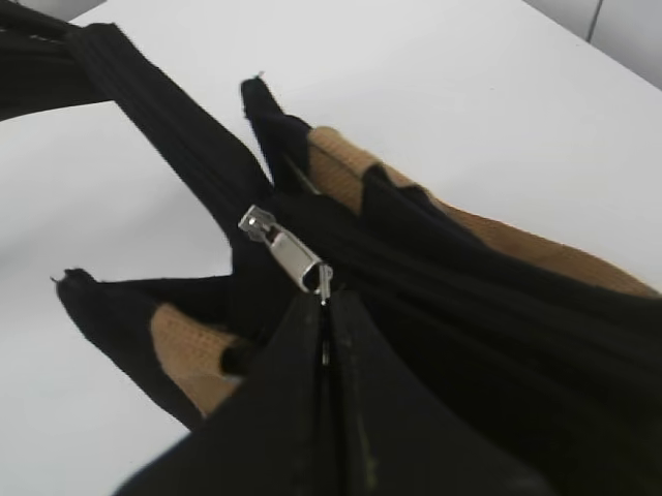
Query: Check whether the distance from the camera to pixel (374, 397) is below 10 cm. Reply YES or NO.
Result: YES
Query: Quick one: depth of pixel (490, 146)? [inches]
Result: The camera is 13.9 in from pixel (490, 146).
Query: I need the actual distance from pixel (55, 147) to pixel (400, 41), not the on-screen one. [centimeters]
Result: Approximately 31.7 cm.
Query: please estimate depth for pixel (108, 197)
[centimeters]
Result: It's about 41.6 cm away.
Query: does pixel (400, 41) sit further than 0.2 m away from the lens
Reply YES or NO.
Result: YES
